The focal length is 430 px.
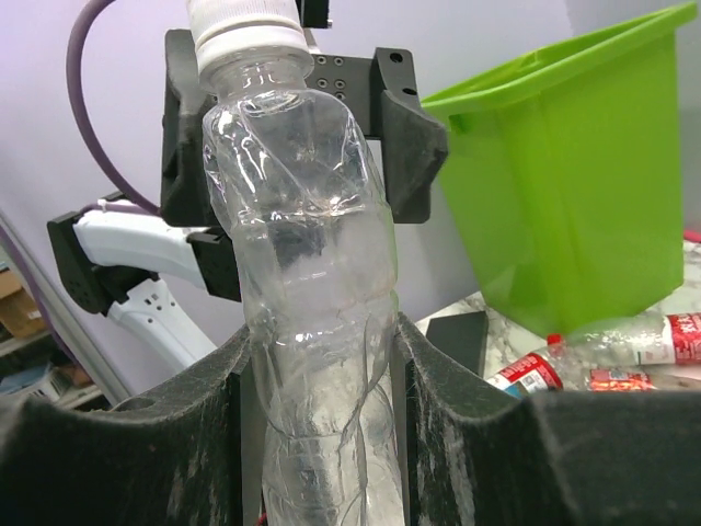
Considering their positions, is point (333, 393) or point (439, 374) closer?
point (439, 374)

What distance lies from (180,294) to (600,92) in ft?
2.298

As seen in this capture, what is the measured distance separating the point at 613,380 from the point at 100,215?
0.571 metres

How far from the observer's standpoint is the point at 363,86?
242 millimetres

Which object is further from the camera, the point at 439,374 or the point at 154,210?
the point at 154,210

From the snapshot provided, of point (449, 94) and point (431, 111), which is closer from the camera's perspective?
point (431, 111)

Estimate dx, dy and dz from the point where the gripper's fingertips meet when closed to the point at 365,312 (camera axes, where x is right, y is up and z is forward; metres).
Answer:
(0.009, 0.006, -0.022)

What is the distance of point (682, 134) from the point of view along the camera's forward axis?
68.2 cm

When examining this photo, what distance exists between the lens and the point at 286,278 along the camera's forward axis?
12.1cm

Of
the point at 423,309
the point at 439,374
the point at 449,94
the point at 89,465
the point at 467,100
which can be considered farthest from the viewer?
the point at 423,309

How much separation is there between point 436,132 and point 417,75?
2.183 feet

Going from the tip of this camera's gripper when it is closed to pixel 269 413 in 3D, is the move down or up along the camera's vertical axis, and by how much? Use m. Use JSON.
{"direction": "down", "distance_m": 0.021}

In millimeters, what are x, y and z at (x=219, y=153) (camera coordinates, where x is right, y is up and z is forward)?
(-38, 32, 122)

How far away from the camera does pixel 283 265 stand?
12.1 cm

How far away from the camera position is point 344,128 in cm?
12.7

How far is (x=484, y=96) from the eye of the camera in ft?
1.525

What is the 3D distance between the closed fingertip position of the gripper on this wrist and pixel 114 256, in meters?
0.390

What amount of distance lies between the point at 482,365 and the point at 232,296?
0.412m

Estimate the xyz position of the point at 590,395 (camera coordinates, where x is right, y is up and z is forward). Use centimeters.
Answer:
(2.0, -1.1, 3.5)

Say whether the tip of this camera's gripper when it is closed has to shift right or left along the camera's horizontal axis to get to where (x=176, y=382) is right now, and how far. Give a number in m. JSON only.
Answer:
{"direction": "left", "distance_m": 0.031}

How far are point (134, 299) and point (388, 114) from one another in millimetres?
415

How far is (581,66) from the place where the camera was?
0.455 m

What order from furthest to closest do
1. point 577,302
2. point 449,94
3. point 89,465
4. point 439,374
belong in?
1. point 449,94
2. point 577,302
3. point 439,374
4. point 89,465

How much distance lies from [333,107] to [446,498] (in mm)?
104

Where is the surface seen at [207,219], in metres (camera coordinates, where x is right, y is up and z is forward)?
(-0.068, 0.022, 0.199)

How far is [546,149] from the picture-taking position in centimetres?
48.5

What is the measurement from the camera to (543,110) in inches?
18.35
